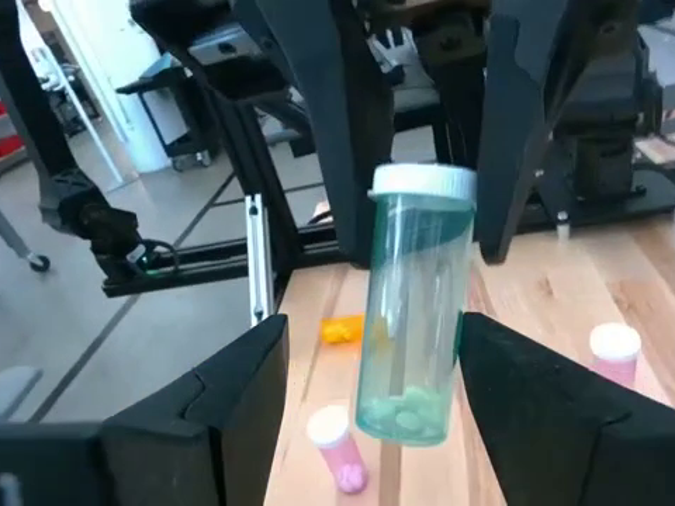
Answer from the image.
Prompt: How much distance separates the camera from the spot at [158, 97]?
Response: 3847mm

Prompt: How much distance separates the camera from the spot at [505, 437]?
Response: 84mm

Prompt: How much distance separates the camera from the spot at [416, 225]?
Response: 99mm

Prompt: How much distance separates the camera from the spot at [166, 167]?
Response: 4268mm

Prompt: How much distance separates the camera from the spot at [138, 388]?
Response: 1773mm

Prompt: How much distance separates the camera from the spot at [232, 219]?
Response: 2922mm

